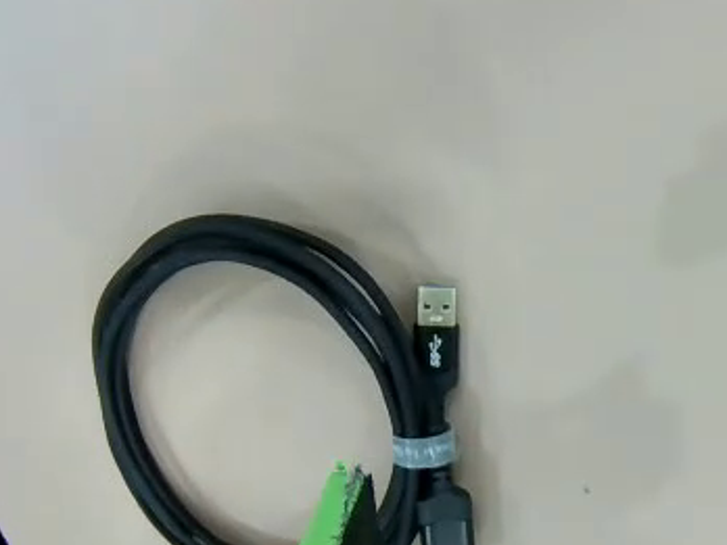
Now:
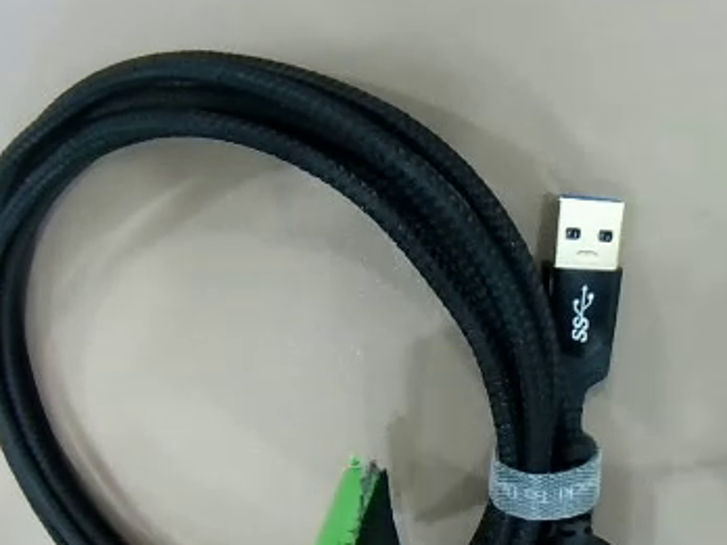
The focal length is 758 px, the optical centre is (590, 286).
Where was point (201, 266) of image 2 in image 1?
[237, 332]
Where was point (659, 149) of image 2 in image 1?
[471, 257]
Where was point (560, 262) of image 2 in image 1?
[420, 322]
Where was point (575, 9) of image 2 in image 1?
[421, 183]
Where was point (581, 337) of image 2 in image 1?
[436, 364]
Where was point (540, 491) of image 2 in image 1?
[413, 449]
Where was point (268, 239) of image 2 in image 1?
[273, 316]
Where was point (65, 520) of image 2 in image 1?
[151, 493]
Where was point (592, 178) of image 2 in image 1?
[439, 273]
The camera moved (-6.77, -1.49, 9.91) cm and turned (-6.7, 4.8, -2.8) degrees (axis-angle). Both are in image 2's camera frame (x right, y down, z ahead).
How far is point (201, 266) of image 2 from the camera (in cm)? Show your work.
Match in image 1: (237, 332)
Lens distortion: too large to triangulate
Depth ≈ 14.0 cm
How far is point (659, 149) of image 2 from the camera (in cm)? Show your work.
Match in image 1: (471, 257)
Lens distortion: small
With the camera's turn undone = (471, 257) rotated by (6.7, -4.8, 2.8) degrees = (407, 159)
Parallax in x = 407 - 659 = -252 px
Pixels from centre = 407 - 590 = -183 px
Depth = (focal length · move right - pixels from centre · move ahead) / parallax = (758 · (-6.77) - (-183) · 9.91) / (-252) = (-5131.66 - (-1813.53)) / (-252) = -3318.13 / (-252) = 13.2 cm
